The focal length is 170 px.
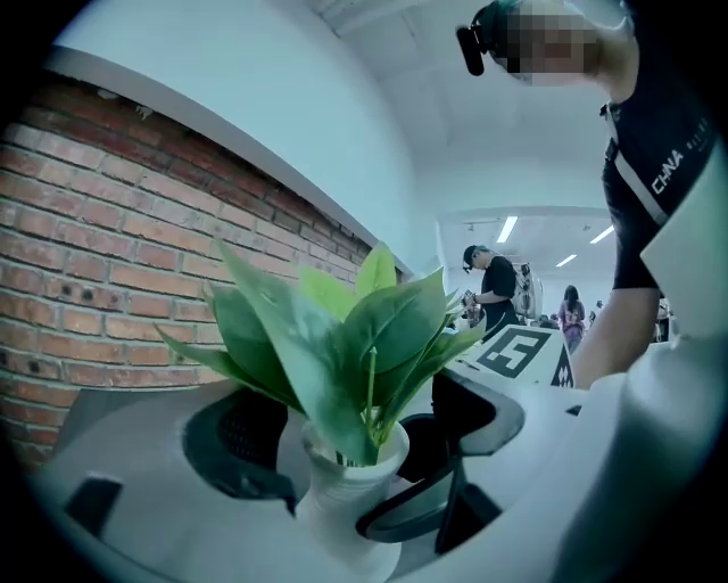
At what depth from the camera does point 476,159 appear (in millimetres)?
1544

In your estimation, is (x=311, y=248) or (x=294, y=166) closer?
(x=294, y=166)

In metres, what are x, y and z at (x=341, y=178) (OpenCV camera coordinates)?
(-0.093, -0.475, 0.672)

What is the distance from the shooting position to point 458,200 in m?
1.621

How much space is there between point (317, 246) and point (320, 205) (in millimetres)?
179

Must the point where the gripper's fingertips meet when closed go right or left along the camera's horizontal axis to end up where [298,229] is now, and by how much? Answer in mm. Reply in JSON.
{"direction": "left", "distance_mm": 267}

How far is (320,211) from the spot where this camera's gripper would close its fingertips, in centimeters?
78.3

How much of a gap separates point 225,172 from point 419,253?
5.502ft

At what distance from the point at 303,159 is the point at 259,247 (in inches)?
12.97

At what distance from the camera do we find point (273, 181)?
0.528 meters

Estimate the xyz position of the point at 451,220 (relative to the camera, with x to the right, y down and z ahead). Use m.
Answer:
(1.043, -0.794, 1.834)

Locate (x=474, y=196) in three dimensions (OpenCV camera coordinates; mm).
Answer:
(1204, -979, 1533)

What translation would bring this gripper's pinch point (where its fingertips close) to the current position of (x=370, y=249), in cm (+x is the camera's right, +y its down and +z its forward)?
(4.1, -31.0, 105.7)

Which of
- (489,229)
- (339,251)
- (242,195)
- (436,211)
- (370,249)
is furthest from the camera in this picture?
(489,229)

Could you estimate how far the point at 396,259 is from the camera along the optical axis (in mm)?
1283

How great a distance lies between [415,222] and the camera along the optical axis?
1824 millimetres

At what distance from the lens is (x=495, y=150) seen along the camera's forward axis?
1.413 metres

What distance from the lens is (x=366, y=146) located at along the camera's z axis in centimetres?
88.1

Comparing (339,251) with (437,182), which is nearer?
(339,251)

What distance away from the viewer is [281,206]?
57.0cm

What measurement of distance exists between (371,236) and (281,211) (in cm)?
49.9

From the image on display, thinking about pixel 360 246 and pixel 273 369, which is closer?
pixel 273 369

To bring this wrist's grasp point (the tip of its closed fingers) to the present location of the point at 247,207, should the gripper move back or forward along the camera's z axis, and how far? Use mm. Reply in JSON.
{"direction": "forward", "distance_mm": 349}

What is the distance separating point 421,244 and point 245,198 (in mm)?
1633

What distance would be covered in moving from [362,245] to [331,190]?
488mm

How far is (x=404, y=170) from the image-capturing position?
1535 mm

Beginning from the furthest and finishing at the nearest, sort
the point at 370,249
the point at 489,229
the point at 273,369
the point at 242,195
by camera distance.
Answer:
1. the point at 489,229
2. the point at 370,249
3. the point at 242,195
4. the point at 273,369
